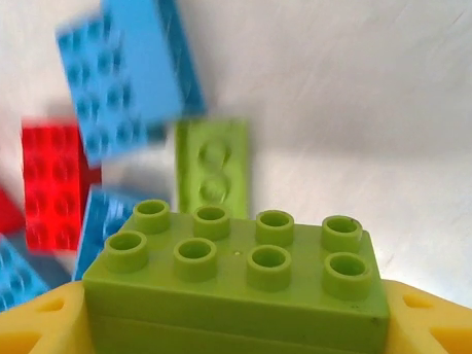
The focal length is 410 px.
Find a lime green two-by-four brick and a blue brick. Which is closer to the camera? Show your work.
Lime green two-by-four brick: pixel (266, 309), depth ≈ 7.4 cm
Blue brick: pixel (141, 4), depth ≈ 16.1 cm
Comparison: 7.4 < 16.1
Closer to the camera: lime green two-by-four brick
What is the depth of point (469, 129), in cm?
16.3
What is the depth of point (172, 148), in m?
0.195
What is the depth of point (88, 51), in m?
0.182
